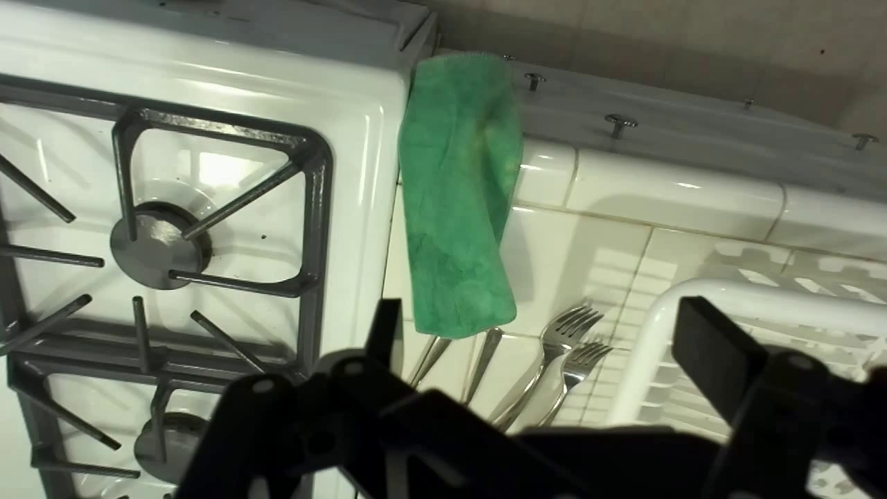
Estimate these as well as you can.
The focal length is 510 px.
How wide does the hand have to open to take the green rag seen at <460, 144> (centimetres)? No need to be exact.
8 centimetres
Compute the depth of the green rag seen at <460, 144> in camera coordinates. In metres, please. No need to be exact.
0.33 metres
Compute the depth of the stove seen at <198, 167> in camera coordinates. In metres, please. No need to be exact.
0.39 metres
